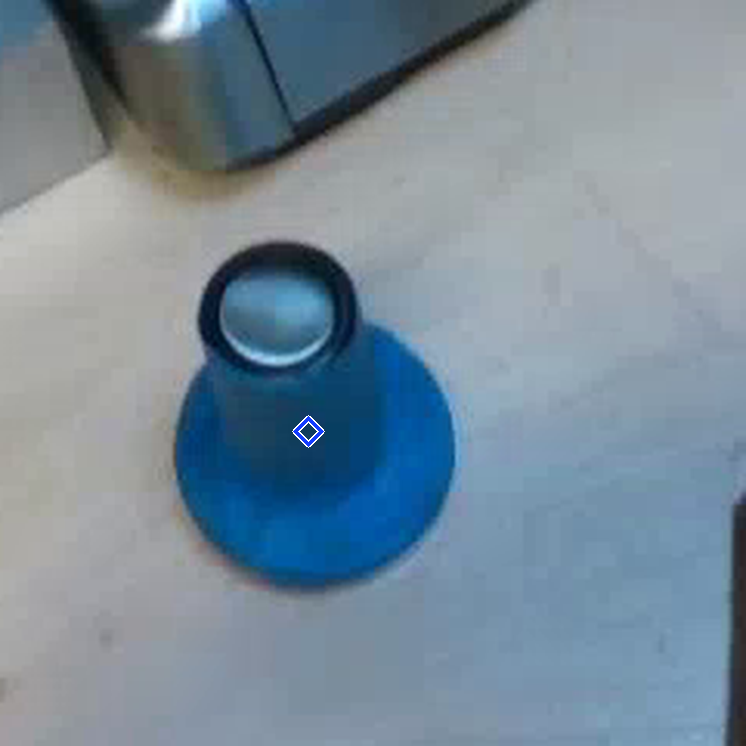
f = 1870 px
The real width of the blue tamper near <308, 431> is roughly 4.9 cm.
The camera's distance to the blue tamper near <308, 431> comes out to 30.0 cm.
